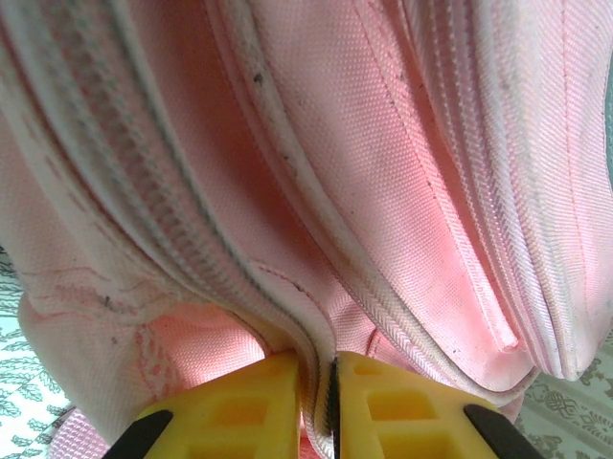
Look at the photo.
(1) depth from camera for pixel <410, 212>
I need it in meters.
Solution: About 0.082 meters
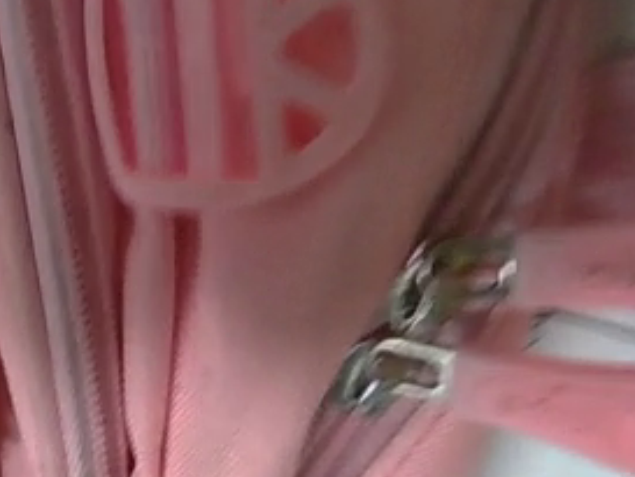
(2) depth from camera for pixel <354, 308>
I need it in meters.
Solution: About 0.106 meters
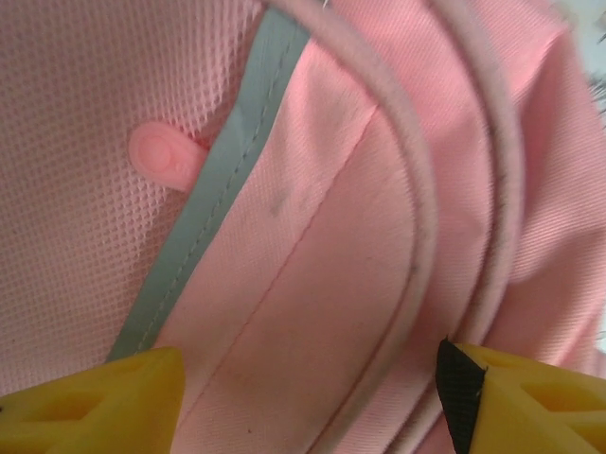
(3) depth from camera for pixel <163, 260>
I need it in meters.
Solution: About 0.086 meters
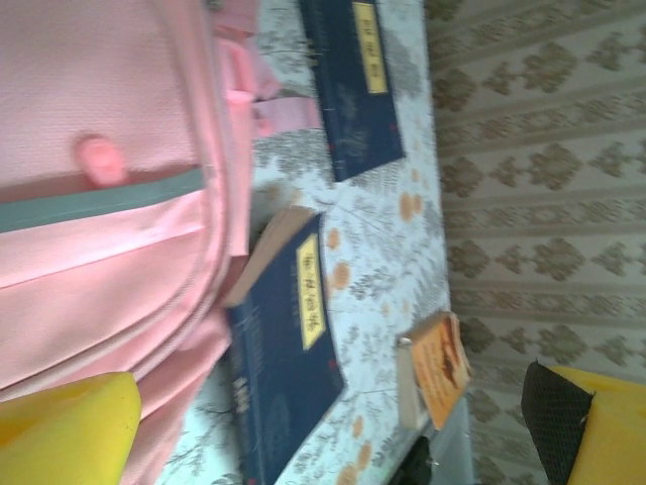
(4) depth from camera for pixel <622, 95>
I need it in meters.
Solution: About 0.515 meters
